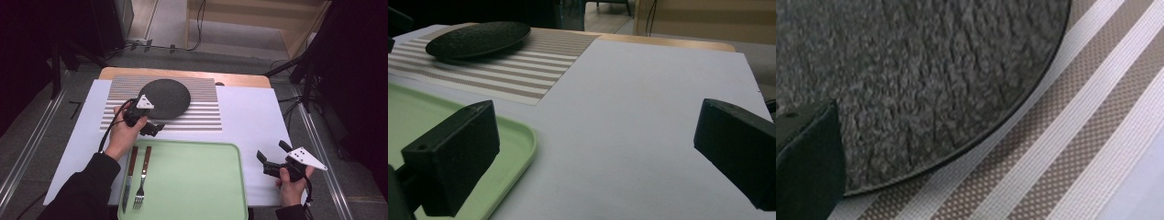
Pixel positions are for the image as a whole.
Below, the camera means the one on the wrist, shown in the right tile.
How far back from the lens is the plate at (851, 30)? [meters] 0.185 m
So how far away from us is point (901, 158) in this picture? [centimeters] 14.0 cm
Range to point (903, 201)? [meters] 0.152 m
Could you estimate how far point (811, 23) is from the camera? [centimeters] 18.8 cm
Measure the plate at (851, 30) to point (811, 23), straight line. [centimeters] 2.1 cm
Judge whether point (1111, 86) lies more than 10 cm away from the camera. Yes
